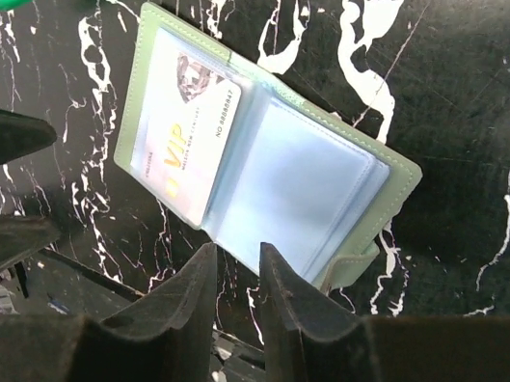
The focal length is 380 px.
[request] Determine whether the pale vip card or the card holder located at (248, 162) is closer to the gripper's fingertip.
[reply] Should be the card holder.
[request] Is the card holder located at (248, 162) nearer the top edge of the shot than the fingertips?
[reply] Yes.
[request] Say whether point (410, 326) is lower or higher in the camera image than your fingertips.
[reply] In the camera image, point (410, 326) appears lower than the fingertips.
